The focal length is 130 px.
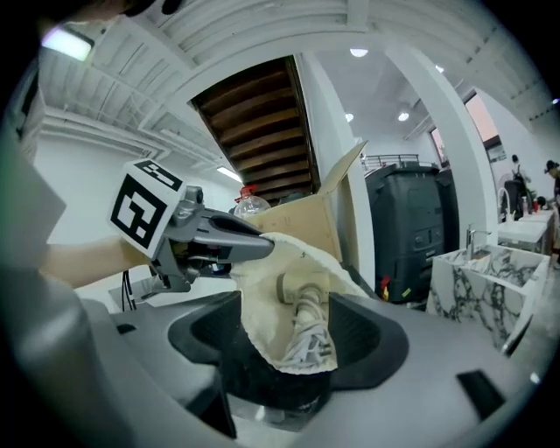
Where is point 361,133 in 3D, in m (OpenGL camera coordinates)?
(3.475, 4.132, -4.559)

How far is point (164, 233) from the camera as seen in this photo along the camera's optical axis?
0.09 metres

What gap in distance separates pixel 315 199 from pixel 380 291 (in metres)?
0.86

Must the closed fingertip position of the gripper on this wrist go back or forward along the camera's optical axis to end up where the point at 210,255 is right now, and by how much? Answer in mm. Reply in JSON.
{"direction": "forward", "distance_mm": 39}

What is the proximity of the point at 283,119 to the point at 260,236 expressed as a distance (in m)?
1.89

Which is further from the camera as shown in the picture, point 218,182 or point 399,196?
point 218,182

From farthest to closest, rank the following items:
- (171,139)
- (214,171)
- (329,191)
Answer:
1. (214,171)
2. (171,139)
3. (329,191)

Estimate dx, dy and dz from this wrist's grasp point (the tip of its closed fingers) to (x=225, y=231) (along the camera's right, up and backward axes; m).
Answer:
(-0.061, 0.048, -0.043)

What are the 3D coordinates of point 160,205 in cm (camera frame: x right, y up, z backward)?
(-9.8, 1.8, -8.3)

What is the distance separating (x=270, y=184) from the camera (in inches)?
97.34

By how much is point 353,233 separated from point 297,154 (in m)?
1.62

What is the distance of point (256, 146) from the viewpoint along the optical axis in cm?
176.5

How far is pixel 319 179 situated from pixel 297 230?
2283 mm

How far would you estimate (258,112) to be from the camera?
1395 millimetres

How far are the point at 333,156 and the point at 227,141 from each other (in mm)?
1613

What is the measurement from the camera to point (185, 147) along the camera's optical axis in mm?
1803

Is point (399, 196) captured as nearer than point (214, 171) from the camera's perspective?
Yes

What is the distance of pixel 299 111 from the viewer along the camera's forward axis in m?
1.35

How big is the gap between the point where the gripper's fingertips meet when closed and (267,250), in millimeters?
69

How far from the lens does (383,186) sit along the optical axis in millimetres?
716

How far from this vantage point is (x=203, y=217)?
0.508 ft

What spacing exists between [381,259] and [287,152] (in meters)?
1.88

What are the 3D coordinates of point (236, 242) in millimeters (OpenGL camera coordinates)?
(-52, -17, -144)

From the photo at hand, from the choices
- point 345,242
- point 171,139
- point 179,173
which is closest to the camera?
point 345,242

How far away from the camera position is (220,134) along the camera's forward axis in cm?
162.9

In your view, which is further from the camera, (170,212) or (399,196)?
(399,196)

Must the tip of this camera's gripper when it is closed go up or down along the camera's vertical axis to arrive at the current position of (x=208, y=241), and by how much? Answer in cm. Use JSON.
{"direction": "up", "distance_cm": 3.8}
